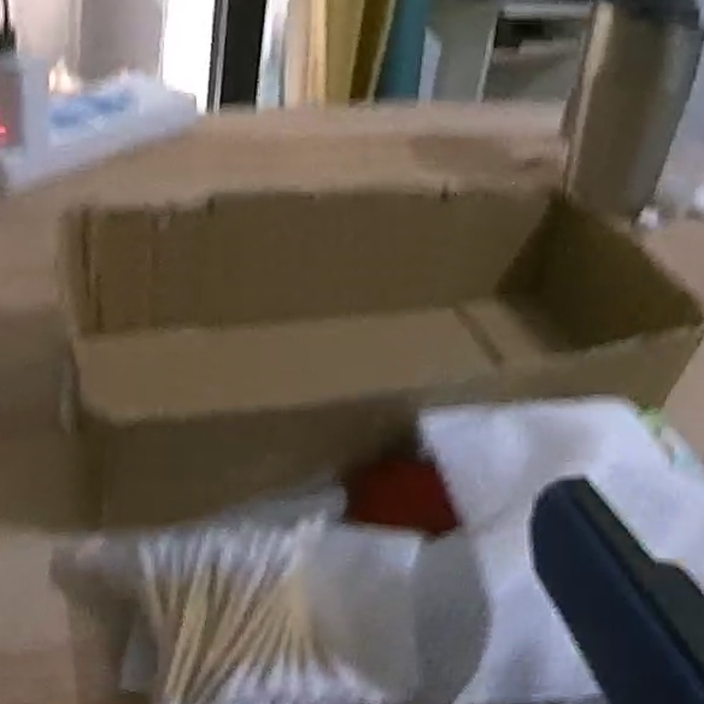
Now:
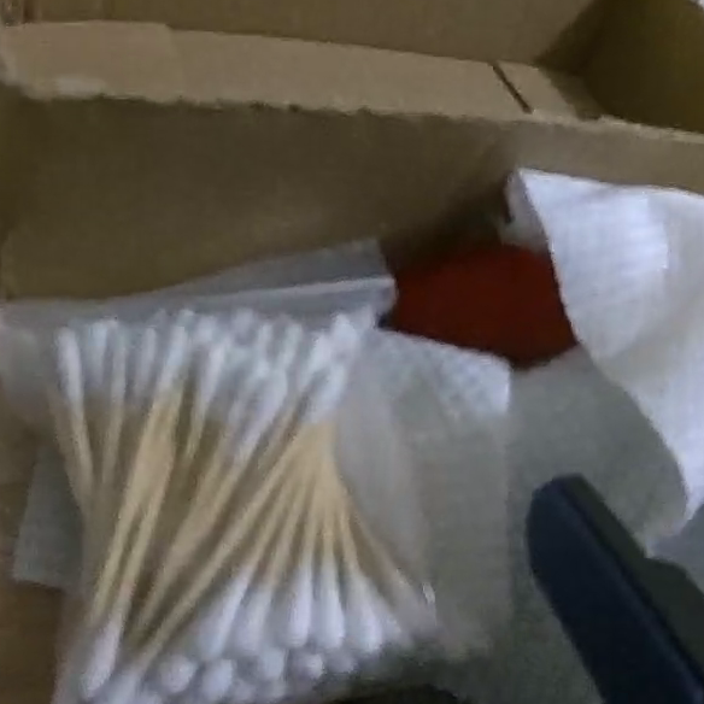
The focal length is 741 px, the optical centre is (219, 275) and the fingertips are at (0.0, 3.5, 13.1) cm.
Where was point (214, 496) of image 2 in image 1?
[229, 626]
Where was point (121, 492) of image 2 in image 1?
[178, 632]
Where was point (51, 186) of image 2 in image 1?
[128, 465]
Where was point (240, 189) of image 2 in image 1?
[244, 453]
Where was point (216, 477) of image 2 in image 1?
[229, 617]
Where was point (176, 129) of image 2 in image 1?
[198, 429]
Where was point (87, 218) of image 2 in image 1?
[150, 479]
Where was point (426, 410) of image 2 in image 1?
[363, 569]
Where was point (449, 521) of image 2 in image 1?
[372, 629]
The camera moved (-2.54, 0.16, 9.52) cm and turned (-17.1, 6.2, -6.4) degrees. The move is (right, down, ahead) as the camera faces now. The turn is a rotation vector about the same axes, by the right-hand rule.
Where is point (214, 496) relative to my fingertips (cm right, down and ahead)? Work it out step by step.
Same point in image 1: (229, 626)
Lens distortion: too large to triangulate
Depth ≈ 11.0 cm
Right of the camera = (x - centre x) * depth / focal length = (214 - 219) * 11.0 / 741 = -0.1 cm
Down from the camera = (y - centre y) * depth / focal length = (496 - 275) * 11.0 / 741 = 3.3 cm
From the fingertips = (right, down, depth) - fingertips = (-0.1, 3.3, 11.0) - (0.0, 3.5, 13.1) = (-0.1, -0.2, -2.1) cm
Between the fingers? yes
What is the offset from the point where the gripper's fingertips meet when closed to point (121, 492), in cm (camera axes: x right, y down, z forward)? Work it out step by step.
Same point in image 1: (178, 632)
Lens distortion: too large to triangulate
Depth ≈ 11.3 cm
Right of the camera = (x - centre x) * depth / focal length = (121 - 219) * 11.3 / 741 = -1.5 cm
Down from the camera = (y - centre y) * depth / focal length = (492 - 275) * 11.3 / 741 = 3.3 cm
From the fingertips = (right, down, depth) - fingertips = (-1.5, 3.3, 11.3) - (0.0, 3.5, 13.1) = (-1.5, -0.2, -1.8) cm
Between the fingers? yes
